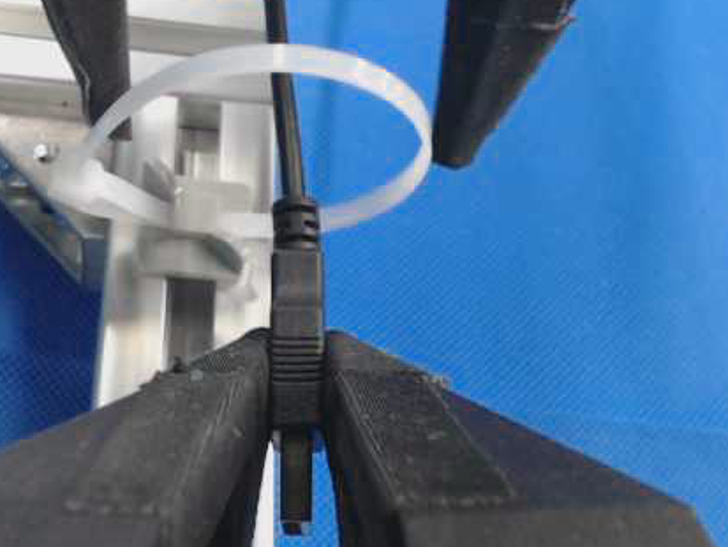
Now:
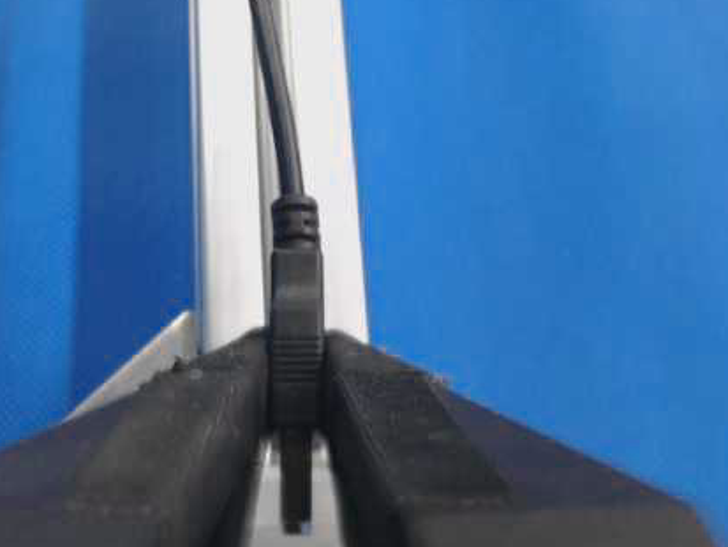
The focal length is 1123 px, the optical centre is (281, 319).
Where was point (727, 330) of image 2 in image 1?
out of view
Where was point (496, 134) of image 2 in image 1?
out of view
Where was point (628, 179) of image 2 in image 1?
out of view
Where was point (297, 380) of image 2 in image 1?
moved
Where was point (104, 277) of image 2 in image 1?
out of view
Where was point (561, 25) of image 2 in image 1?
out of view
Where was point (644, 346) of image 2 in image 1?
out of view
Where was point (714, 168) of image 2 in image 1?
out of view
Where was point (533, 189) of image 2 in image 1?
out of view
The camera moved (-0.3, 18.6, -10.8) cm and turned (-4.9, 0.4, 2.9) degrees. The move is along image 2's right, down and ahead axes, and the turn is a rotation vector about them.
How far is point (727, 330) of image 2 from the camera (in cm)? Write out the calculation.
Match in image 1: out of view, so can't triangulate
Depth: about 24.8 cm
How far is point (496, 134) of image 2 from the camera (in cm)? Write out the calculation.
Match in image 1: out of view, so can't triangulate
Depth: about 26.1 cm
